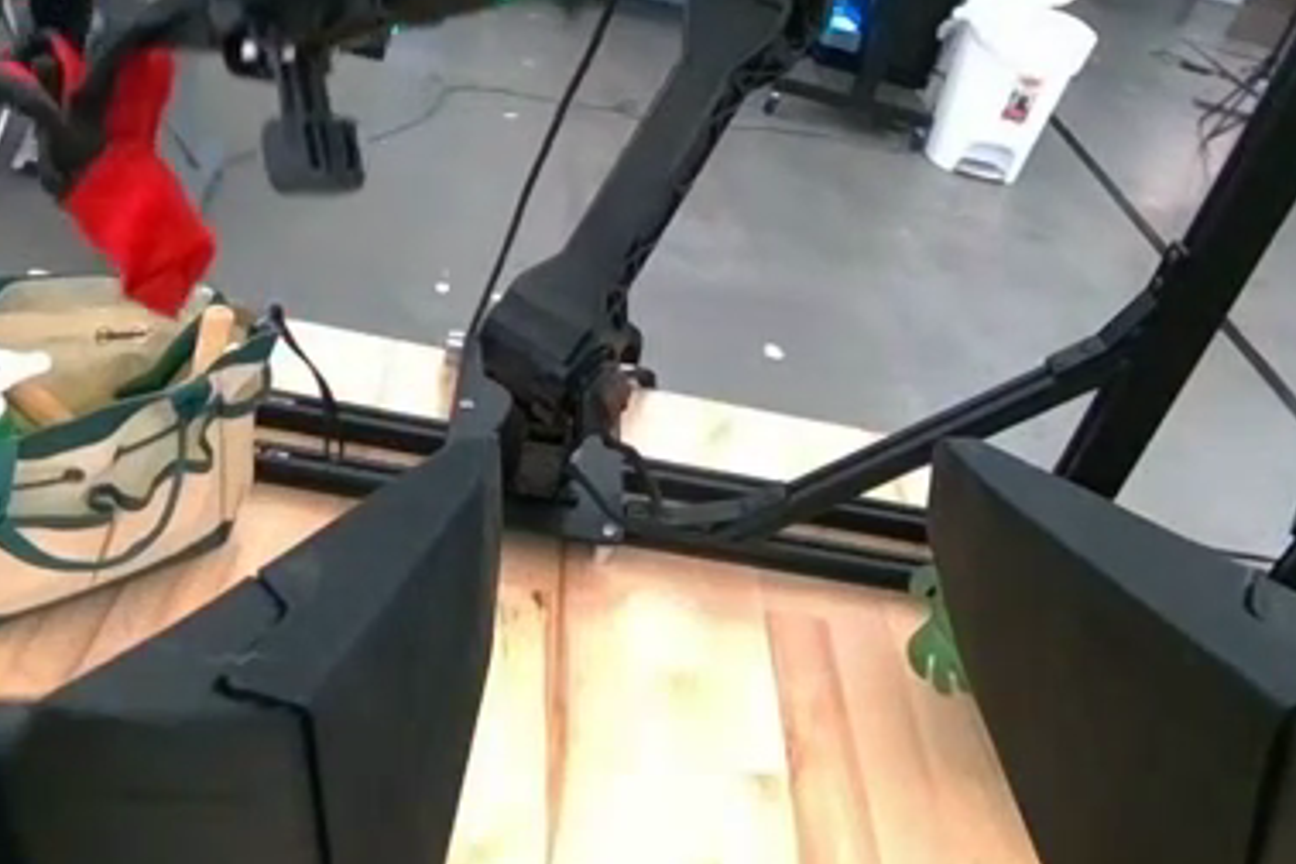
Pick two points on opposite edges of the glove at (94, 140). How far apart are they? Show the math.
True size ≈ 8.5 cm
Opposite edges: (47, 187), (172, 66)
Size in the image = √((172 − 47)² + (187 − 66)²) = 174 px
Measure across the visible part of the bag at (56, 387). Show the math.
True size ≈ 17.7 cm
Opposite edges: (21, 277), (118, 581)
Size in the image = √((118 − 21)² + (581 − 277)²) = 319 px
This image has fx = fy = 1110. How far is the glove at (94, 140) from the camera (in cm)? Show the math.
Depth = focal length × true size ÷ size in the image = 1110 × 8.5 ÷ 174 = 54.2 cm
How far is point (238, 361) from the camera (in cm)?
62.5
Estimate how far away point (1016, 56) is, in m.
3.672
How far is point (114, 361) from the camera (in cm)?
61.3
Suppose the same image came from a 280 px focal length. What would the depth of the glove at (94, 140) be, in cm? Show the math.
Depth = focal length × true size ÷ size in the image = 280 × 8.5 ÷ 174 = 13.7 cm
